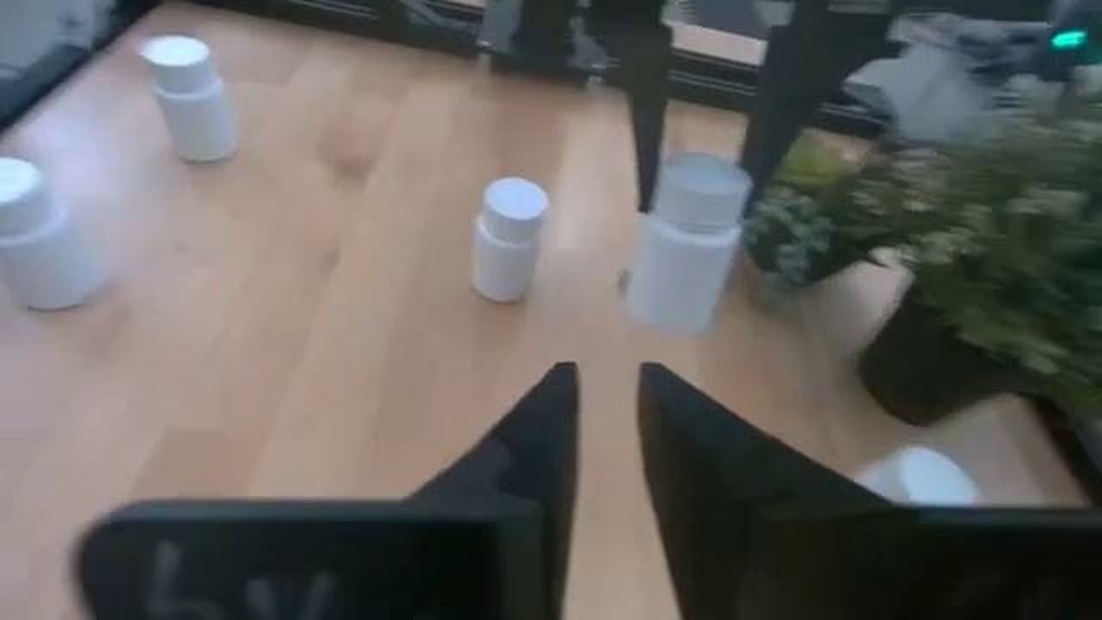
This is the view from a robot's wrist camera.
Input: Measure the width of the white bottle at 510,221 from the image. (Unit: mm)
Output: 36 millimeters, roughly.
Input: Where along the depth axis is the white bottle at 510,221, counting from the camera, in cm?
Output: The depth is 30.6 centimeters.
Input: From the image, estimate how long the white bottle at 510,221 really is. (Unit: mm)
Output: around 77 millimeters
